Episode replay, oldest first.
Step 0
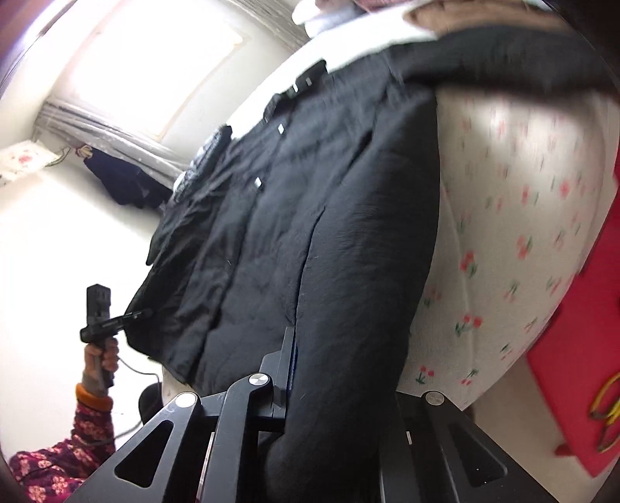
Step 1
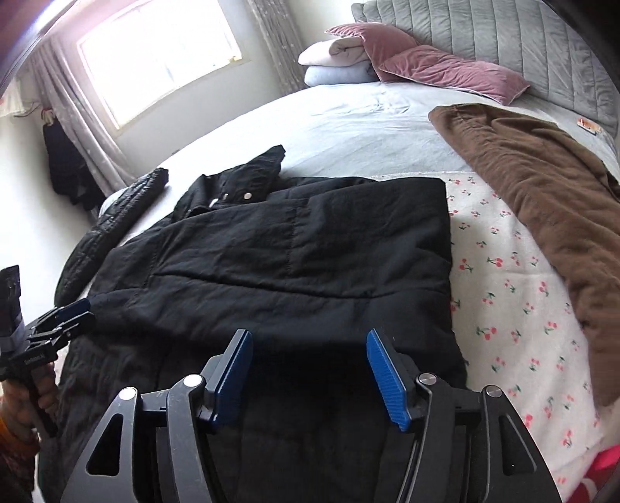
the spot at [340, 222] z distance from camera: 22.7 centimeters
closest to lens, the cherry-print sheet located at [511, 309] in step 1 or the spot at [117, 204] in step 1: the cherry-print sheet located at [511, 309] in step 1
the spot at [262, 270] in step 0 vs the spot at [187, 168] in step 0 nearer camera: the spot at [262, 270] in step 0
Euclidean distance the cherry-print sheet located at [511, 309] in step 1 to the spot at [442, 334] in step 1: 8.9 centimeters
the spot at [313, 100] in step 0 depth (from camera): 40.8 centimeters
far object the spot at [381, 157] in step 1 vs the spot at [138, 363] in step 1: the spot at [381, 157] in step 1
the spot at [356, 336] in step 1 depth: 14.7 centimeters
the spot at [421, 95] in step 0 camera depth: 20.1 centimeters
